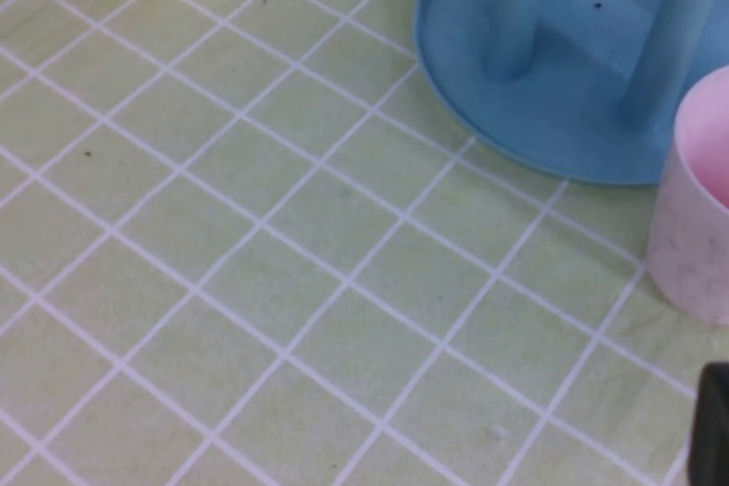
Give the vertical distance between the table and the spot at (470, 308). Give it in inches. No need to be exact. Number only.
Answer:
0
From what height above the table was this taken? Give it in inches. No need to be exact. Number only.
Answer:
12
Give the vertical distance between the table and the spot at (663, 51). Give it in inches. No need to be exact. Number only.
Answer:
2
